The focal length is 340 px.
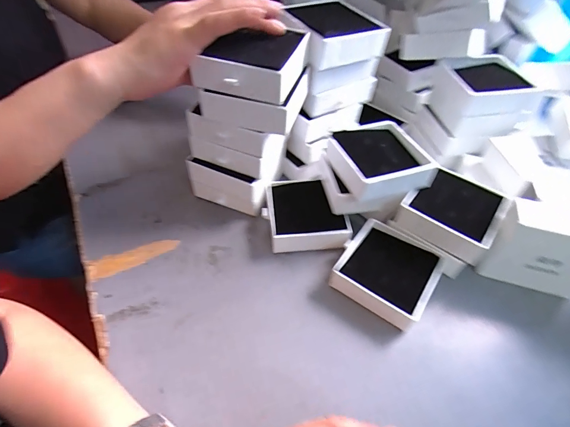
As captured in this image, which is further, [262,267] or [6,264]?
[6,264]

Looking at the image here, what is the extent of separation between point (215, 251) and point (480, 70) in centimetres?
42.2

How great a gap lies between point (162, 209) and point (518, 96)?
466 millimetres

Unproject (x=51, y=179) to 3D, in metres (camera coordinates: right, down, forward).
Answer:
(-0.352, -0.051, 0.512)

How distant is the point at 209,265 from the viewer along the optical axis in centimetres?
38.2

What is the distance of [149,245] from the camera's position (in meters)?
0.40

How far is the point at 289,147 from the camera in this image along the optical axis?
43.3 centimetres

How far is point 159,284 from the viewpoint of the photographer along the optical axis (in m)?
0.36

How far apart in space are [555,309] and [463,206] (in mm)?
146

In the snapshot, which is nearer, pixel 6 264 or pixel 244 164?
pixel 244 164

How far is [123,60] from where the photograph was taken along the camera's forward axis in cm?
26.3

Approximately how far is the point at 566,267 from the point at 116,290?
0.46 meters

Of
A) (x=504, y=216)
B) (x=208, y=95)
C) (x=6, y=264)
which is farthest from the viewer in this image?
(x=6, y=264)

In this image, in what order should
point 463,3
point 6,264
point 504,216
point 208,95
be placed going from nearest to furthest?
point 208,95 → point 504,216 → point 463,3 → point 6,264

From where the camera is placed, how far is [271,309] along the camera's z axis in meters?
0.34

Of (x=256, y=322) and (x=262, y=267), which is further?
(x=262, y=267)

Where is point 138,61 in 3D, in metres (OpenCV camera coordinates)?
(-0.113, -0.117, 0.262)

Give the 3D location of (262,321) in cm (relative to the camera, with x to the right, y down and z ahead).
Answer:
(-2.2, 10.7, 33.7)

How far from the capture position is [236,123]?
0.33 metres

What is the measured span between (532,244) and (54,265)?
0.69 metres

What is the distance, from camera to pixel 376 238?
0.39 metres

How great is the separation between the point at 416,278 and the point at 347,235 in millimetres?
84

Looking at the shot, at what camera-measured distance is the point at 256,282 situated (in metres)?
0.36
